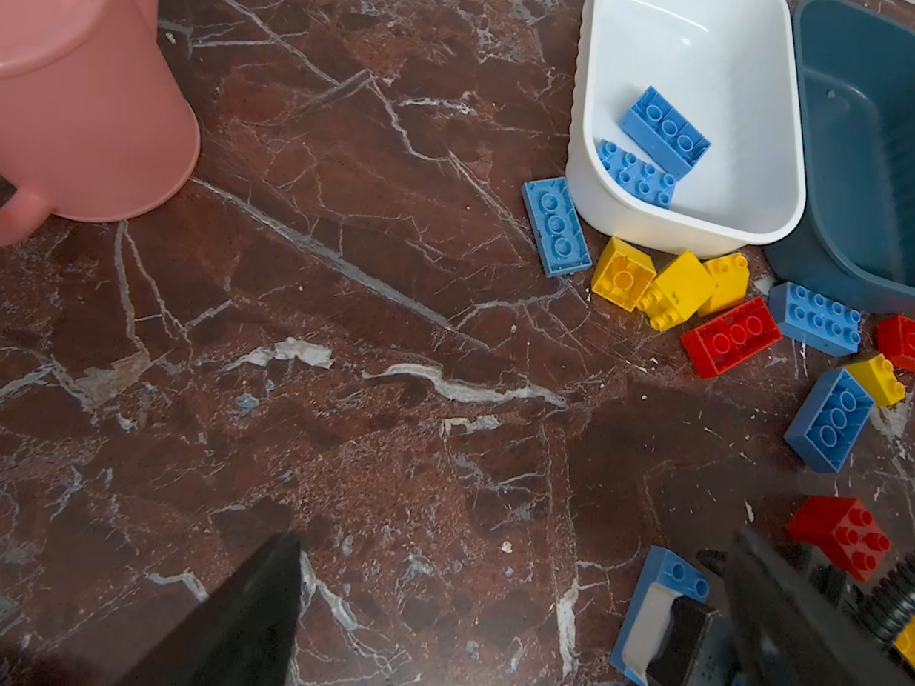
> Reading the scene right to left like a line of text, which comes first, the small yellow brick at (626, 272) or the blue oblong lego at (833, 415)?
the blue oblong lego
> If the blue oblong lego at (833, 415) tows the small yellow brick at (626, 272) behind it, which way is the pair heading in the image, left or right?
right
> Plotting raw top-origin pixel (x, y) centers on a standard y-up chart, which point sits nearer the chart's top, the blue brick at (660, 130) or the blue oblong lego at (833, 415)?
the blue oblong lego
